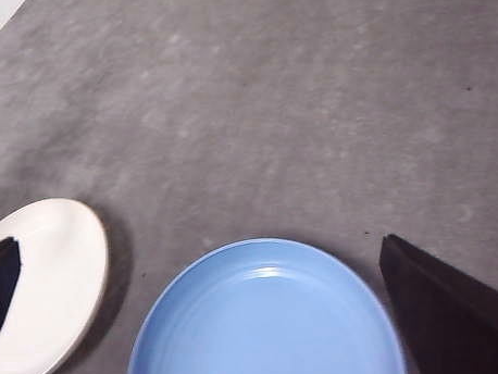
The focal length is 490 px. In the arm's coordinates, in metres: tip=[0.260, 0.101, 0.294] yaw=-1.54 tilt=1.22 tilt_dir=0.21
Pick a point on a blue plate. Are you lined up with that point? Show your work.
Blue plate: pixel (266, 321)
Spot straight below the gripper: below the picture
Gap right in the picture ≈ -0.069 m
Gap up in the picture ≈ 0.108 m
Picture right, in the arm's axes = (cos(yaw), sin(yaw)) = (cos(-1.54), sin(-1.54)) = (0.031, -1.000)
Picture up, in the arm's axes = (-sin(yaw), cos(yaw)) = (1.000, 0.031)
Move = gap right · picture right + gap up · picture up = -0.069 · (0.031, -1.000) + 0.108 · (1.000, 0.031) = (0.106, 0.072) m
New position = tip + move = (0.260, 0.101) + (0.106, 0.072) = (0.366, 0.173) m
Distance to move = √(0.106² + 0.072²) = 0.128 m
Lined up (within 0.02 m)? 0.128 ≥ 0.02, so no
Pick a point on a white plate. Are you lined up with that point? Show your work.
White plate: pixel (50, 289)
Spot straight below the gripper: below the picture
Gap right in the picture ≈ -0.282 m
Gap up in the picture ≈ 0.177 m
Picture right, in the arm's axes = (cos(yaw), sin(yaw)) = (cos(-1.54), sin(-1.54)) = (0.031, -1.000)
Picture up, in the arm's axes = (-sin(yaw), cos(yaw)) = (1.000, 0.031)
Move = gap right · picture right + gap up · picture up = -0.282 · (0.031, -1.000) + 0.177 · (1.000, 0.031) = (0.168, 0.287) m
New position = tip + move = (0.260, 0.101) + (0.168, 0.287) = (0.428, 0.388) m
Distance to move = √(0.168² + 0.287²) = 0.333 m
Lined up (within 0.02 m)? 0.333 ≥ 0.02, so no
